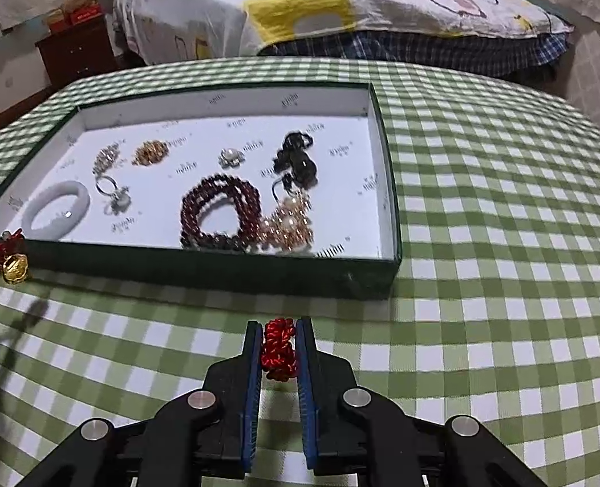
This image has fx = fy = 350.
Please tell me the depth of the spot at 302,98 as seen from the camera. Answer in cm. Answer: It's 31.3 cm away.
Please tell me the depth of the spot at 94,450 as seen from the camera. Answer in cm. Answer: It's 5.2 cm away.
Please tell me the depth of the tray at 218,271 as seen from the camera. Answer in cm. Answer: It's 17.7 cm away.
Please tell me the depth of the spot at 36,73 as seen from the camera. Answer in cm. Answer: It's 171.9 cm away.
